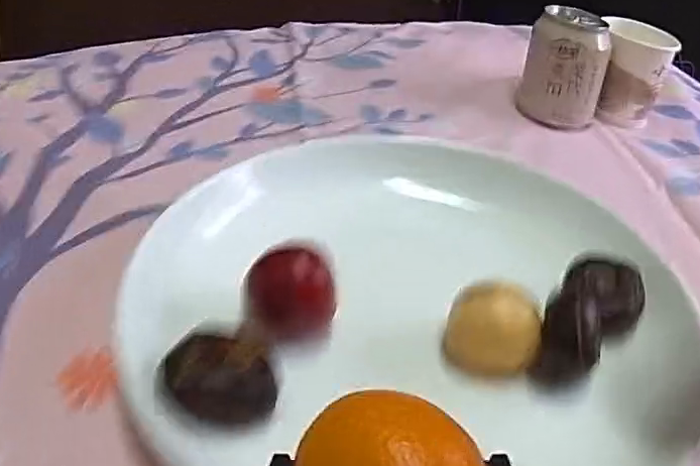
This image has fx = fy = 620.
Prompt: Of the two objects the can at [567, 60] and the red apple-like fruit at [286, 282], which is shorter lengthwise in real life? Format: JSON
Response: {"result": "red apple-like fruit"}

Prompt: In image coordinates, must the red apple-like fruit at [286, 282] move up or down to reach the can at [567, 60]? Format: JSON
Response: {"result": "up"}

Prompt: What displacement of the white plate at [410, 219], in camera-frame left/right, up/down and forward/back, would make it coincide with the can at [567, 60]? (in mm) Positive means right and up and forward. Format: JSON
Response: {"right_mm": 125, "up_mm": 144, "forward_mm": 96}

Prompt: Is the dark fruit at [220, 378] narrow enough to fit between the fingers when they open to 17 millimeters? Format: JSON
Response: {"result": false}

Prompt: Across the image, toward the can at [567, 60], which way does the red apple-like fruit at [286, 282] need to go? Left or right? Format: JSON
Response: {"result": "right"}

